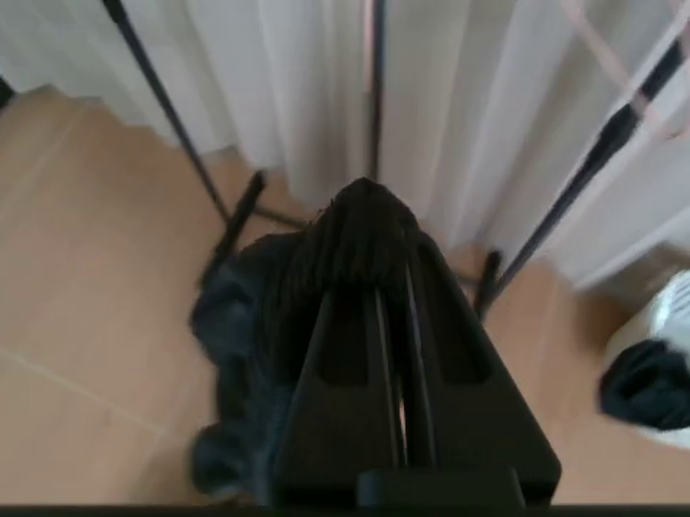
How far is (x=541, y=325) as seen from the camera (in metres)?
1.267

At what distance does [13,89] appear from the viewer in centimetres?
164.3

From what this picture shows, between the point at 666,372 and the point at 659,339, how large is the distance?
2.48 inches

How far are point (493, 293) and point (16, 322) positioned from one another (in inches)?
51.23

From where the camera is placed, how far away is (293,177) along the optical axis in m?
1.293

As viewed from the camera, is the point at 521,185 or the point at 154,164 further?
the point at 154,164

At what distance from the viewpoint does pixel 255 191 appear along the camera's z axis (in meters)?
1.459

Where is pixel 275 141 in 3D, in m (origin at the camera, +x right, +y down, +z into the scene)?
(-0.195, -0.327, 1.313)

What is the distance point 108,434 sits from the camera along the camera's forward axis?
3.960 ft

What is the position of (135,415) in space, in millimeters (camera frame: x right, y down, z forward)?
(-545, 410, 1223)

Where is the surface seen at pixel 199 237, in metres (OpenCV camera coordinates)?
(-0.439, -0.063, 1.417)

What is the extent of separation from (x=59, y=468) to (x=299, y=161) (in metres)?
0.989

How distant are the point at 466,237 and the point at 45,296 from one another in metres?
1.215

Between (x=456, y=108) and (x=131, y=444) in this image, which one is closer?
(x=456, y=108)

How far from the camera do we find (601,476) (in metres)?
1.117

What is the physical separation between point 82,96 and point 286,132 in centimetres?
92.3

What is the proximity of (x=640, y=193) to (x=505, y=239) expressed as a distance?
1.228ft

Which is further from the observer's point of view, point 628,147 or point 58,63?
point 58,63

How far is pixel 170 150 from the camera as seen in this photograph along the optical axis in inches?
60.84

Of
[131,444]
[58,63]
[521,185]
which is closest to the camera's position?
[521,185]

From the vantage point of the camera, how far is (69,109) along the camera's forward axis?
162.8 cm

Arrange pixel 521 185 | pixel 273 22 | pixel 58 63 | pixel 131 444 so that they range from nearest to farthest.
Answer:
pixel 273 22
pixel 521 185
pixel 131 444
pixel 58 63

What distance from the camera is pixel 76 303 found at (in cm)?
134.8
